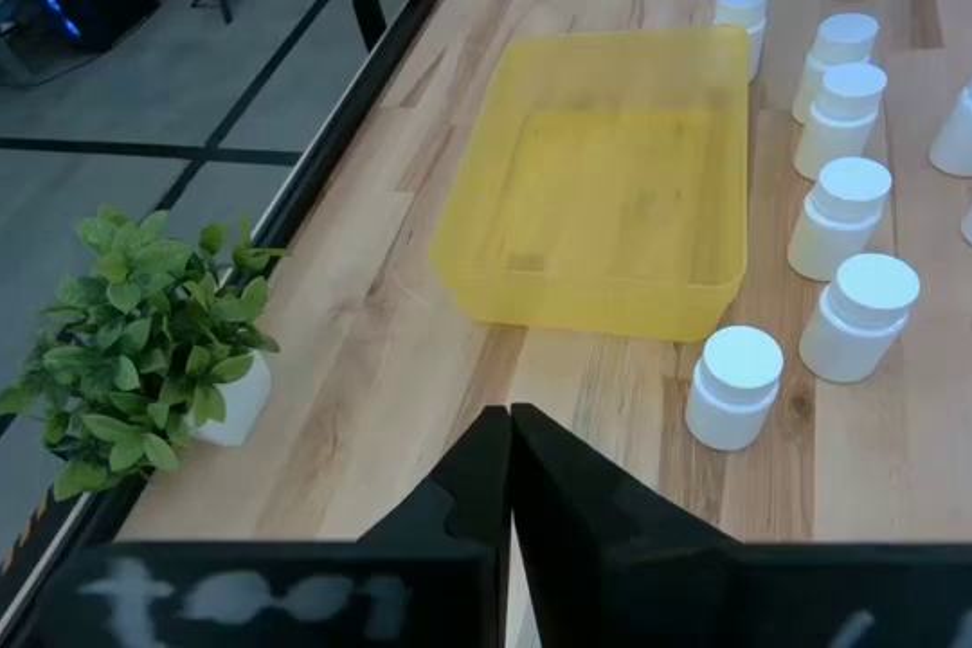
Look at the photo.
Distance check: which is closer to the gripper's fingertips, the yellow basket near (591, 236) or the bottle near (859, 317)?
bottle
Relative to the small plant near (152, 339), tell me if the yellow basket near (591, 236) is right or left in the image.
right
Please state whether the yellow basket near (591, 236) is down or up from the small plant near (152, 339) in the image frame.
up
